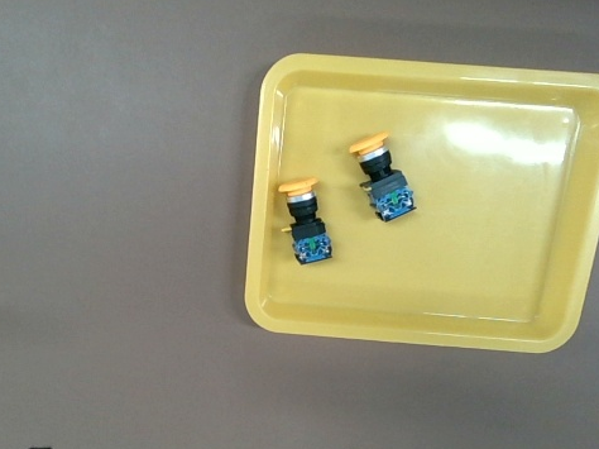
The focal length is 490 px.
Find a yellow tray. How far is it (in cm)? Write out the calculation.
Position in the image: (504, 152)
Edges: (425, 343), (446, 65)
Span in the image = sqrt((446 - 425)^2 + (343 - 65)^2) = 279 px
Actual span ≈ 26.6 cm
Distance from the camera = focal length * actual span / span in the image = 490 * 26.6 / 279 = 46.7 cm
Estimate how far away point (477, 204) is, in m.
0.488
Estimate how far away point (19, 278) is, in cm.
52.5
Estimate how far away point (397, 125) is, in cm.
47.5
